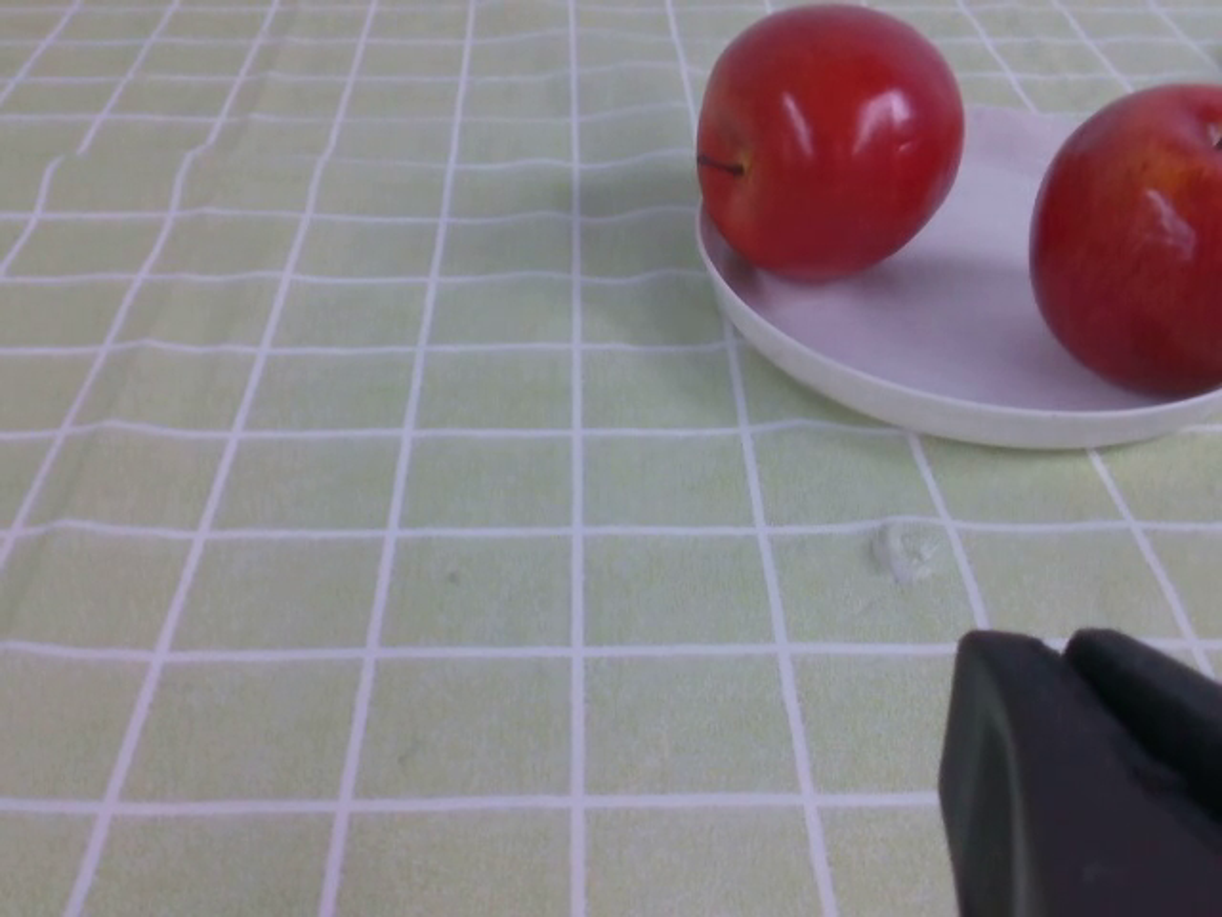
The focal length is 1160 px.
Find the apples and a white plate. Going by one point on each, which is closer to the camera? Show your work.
Apples: at (831, 134), depth ≈ 32.7 cm
White plate: at (936, 325), depth ≈ 36.2 cm
Comparison: 32.7 < 36.2
Closer to the camera: apples
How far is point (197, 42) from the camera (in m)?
0.519
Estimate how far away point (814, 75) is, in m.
0.329
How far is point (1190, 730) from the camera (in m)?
0.089
